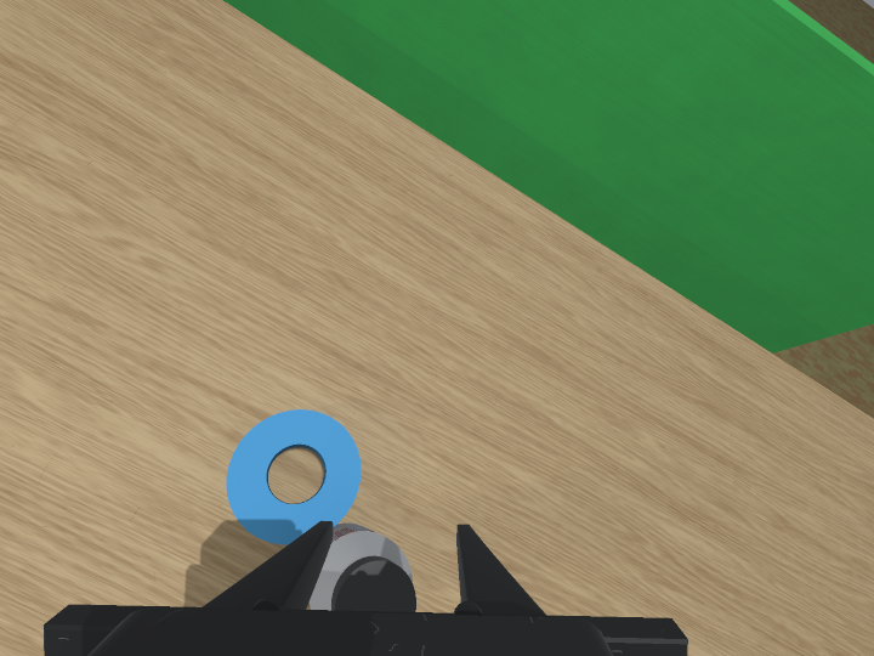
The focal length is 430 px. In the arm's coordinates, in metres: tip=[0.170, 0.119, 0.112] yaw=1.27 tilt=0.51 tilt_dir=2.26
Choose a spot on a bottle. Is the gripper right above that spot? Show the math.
Bottle: pixel (363, 574)
Going straight down, the gripper lands at: (344, 513)
Error right in the image ≈ -0.001 m
Error up in the image ≈ -0.018 m
Image right, in the arm's axes = (cos(yaw), sin(yaw)) = (cos(1.27), sin(1.27)) = (0.296, 0.955)
Image up, in the arm's axes = (-sin(yaw), cos(yaw)) = (-0.955, 0.296)
Move = error right × image right + error up × image up = -0.001 × (0.296, 0.955) + (-0.018) × (-0.955, 0.296) = (0.017, -0.006) m
New position = tip + move = (0.170, 0.119) + (0.017, -0.006) = (0.187, 0.113) m
Length of the move = √(0.017² + (-0.006)²) = 0.018 m
Lined up (within 0.02 m)? 0.018 < 0.02, so yes
